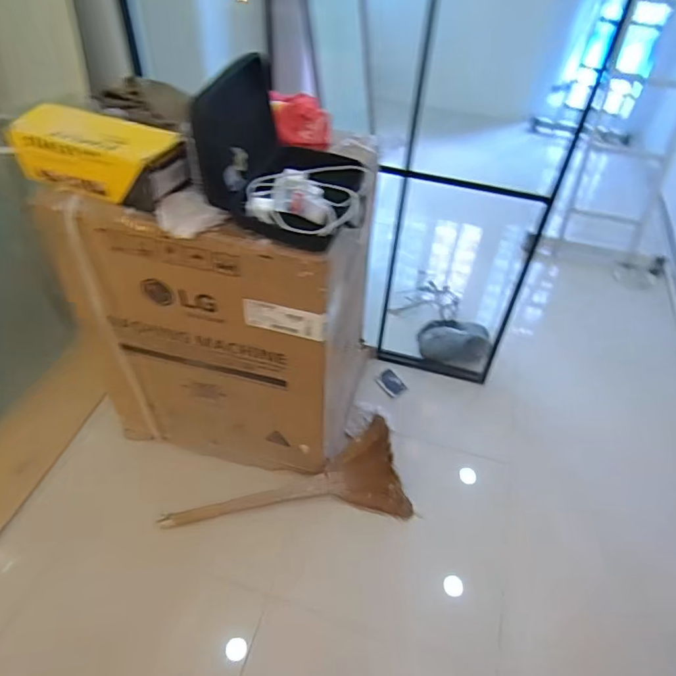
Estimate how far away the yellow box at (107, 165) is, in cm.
108.9
